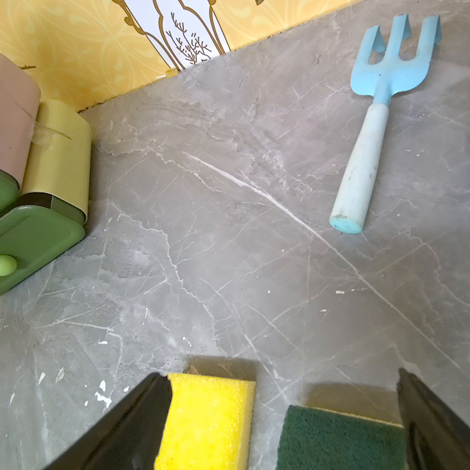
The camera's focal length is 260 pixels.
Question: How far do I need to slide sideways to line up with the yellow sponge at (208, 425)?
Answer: Left by 4.6 cm.

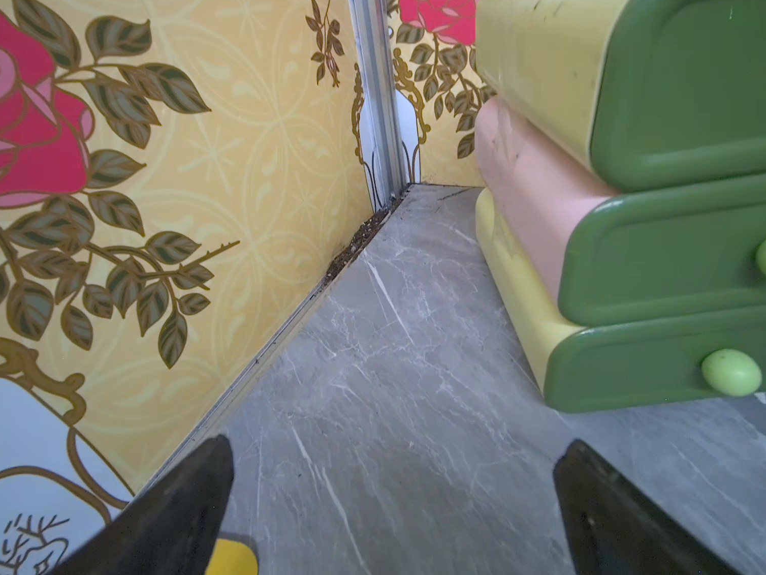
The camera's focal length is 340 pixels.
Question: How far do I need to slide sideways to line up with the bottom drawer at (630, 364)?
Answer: Right by 14.1 cm.

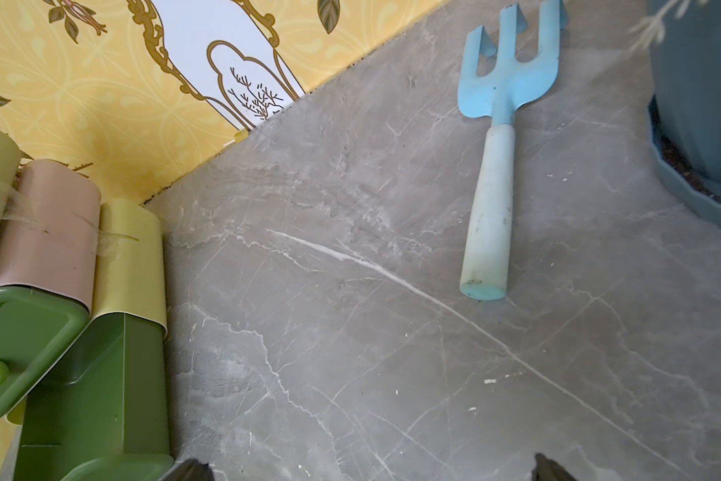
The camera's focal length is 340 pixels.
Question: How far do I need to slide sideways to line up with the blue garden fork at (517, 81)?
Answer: Right by 9.9 cm.

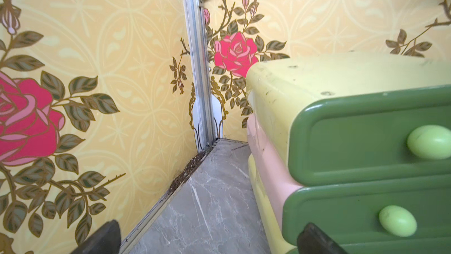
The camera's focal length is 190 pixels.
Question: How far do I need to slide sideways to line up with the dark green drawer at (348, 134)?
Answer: Right by 10.8 cm.

